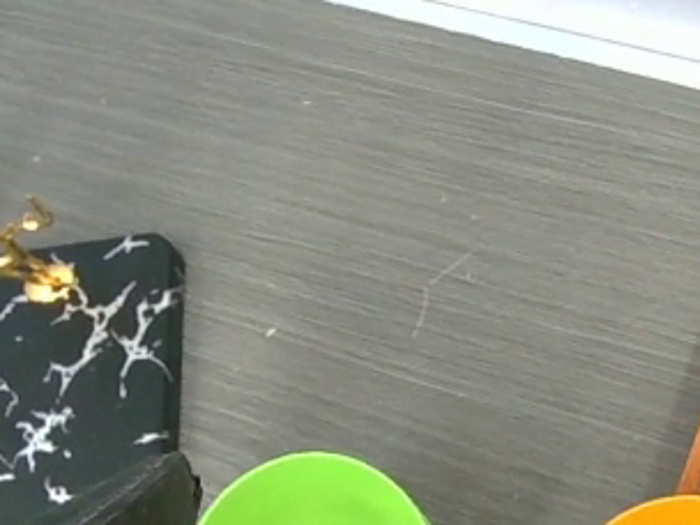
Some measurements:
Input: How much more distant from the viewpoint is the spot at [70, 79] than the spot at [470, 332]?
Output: 14.5 cm
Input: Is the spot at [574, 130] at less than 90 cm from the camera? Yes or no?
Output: Yes
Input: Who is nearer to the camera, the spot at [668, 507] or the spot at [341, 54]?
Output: The spot at [668, 507]
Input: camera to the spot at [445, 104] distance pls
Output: 53.7 cm
